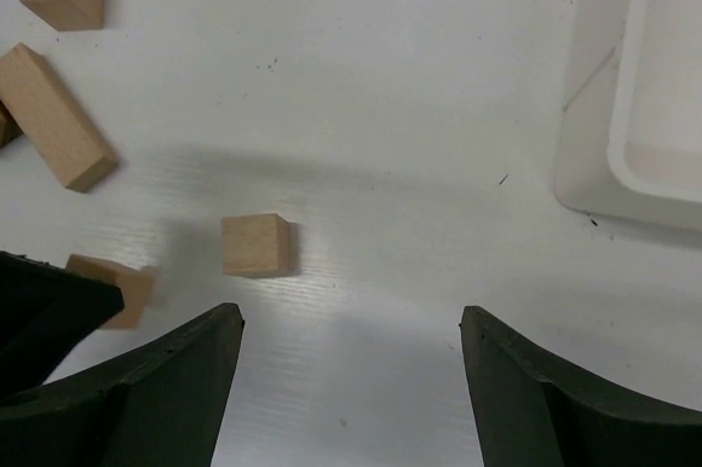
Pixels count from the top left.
Question: Is the target, the white tray at 684,162, left or right of where the fingers are?
Answer: right

Question: How far must you still advance to be level with the white tray at 684,162 in centimeters? Leave out the unit.
Answer: 13

